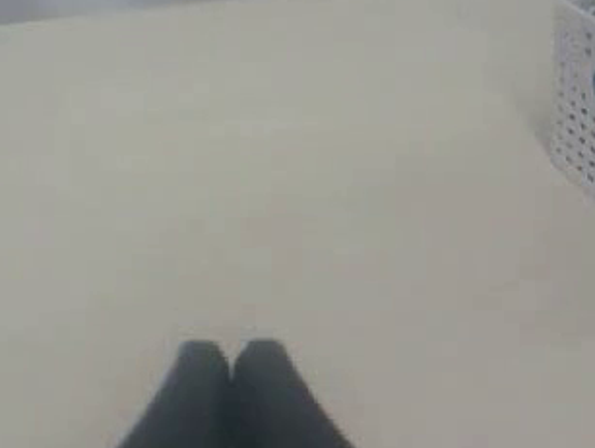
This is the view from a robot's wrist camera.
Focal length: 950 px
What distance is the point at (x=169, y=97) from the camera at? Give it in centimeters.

55.5 centimeters

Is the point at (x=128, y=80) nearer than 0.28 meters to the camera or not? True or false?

false

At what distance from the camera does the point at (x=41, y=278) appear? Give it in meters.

0.424 meters

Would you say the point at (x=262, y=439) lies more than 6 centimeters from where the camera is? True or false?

true

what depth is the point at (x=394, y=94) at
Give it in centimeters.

55.1 centimeters

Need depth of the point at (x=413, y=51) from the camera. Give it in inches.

23.3 inches

